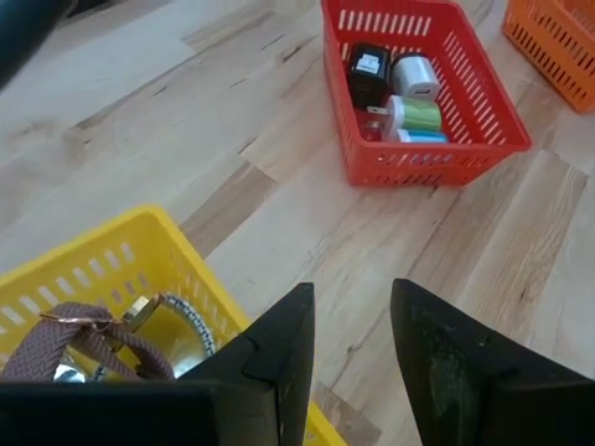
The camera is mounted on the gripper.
gripper has to go right for the woven cloth strap?
Answer: No.
Approach-axis distance from fingertips to the woven cloth strap, please.
Answer: 0.007 metres.
To have my jaws aim straight at the woven cloth strap, which way in my camera view: up or down?
Answer: Down.
Straight-line distance, gripper fingertips to the yellow basket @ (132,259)?
Answer: 0.123 metres.
